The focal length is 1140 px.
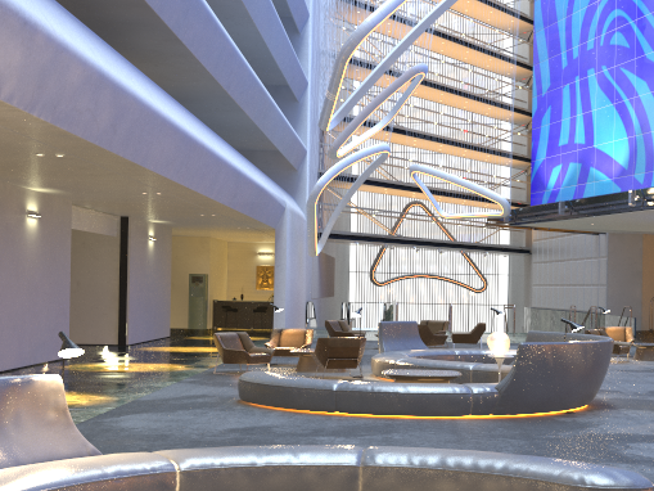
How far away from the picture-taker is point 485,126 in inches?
2347

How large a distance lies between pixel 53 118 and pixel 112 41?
11690 mm

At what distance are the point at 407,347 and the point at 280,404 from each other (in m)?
8.16

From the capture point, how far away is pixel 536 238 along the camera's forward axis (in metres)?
62.2

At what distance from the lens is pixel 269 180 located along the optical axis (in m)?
34.5

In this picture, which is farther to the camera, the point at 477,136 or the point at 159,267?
the point at 477,136

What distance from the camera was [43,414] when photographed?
27.0ft

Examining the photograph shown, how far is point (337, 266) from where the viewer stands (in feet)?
208

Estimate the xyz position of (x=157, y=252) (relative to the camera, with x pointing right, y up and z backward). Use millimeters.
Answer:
(-4980, -220, -34075)

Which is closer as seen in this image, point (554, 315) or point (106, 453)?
point (106, 453)

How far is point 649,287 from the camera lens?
49.5 m

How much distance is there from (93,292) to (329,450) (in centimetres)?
2303

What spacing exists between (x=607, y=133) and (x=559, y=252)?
19106 millimetres

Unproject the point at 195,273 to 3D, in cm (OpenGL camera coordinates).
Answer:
(-490, -105, -4324)

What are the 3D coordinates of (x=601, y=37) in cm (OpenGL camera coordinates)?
(960, 725, -3943)

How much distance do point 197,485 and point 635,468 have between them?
449 centimetres

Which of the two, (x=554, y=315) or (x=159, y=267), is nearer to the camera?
(x=159, y=267)

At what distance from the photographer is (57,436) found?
8248mm

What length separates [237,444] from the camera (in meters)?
11.9

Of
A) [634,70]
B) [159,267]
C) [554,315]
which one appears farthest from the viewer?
[554,315]

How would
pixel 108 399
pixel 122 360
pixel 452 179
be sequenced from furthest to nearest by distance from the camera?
pixel 452 179 > pixel 122 360 > pixel 108 399

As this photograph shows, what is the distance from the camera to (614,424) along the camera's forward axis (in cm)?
1395

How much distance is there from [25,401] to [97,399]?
8.52 m
